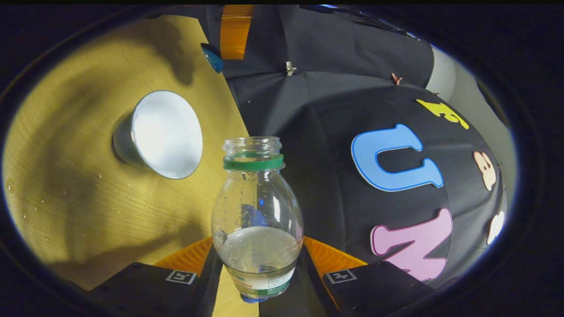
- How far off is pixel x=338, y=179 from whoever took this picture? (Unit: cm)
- about 52.7 cm
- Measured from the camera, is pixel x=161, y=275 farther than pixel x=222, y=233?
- no
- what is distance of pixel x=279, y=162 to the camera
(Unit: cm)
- about 8.7 cm
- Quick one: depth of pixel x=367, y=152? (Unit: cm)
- about 50.1 cm
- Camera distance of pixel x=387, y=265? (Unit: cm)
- about 6.5 cm
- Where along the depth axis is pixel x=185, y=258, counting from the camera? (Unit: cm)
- about 7.8 cm
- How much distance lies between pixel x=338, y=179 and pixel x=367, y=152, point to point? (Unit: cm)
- about 13.7 cm
